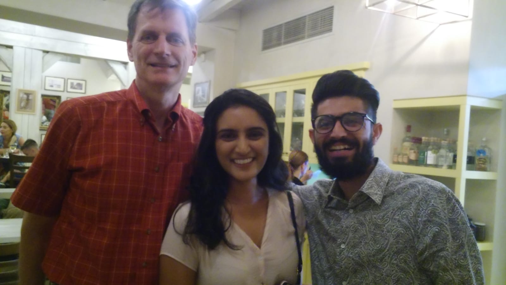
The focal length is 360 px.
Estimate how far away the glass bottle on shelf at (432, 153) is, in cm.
230.3
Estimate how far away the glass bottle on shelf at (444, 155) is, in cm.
225.6
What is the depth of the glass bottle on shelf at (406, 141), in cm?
253.9
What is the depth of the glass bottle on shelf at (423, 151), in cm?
239.1
